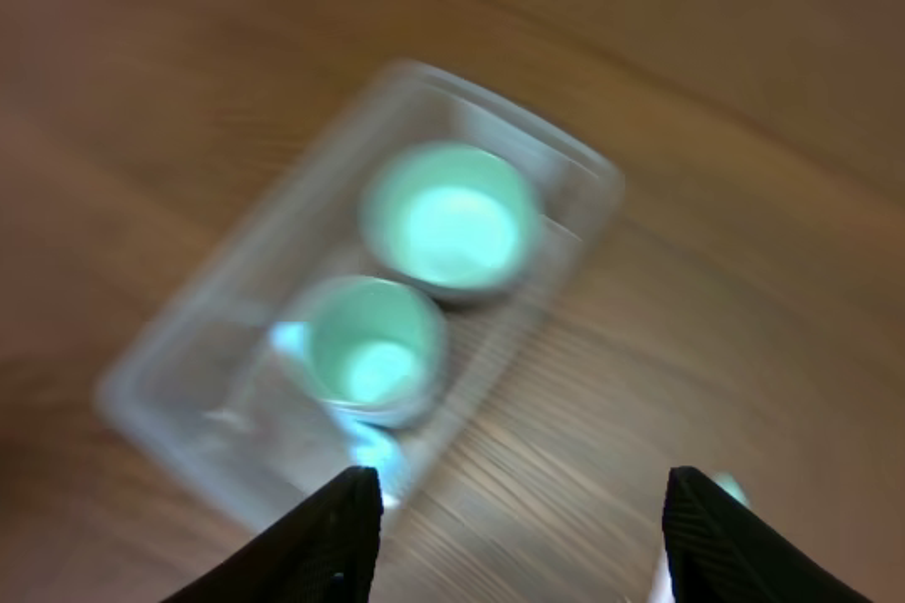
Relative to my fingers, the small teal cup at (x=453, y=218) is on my left.
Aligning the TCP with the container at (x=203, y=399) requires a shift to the left.
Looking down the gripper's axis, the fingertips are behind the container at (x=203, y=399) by 0.273 m.
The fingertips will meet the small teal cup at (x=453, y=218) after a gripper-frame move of 0.053 m left, 0.058 m down and 0.374 m forward.
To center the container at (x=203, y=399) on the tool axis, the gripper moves 0.240 m left and 0.172 m down.
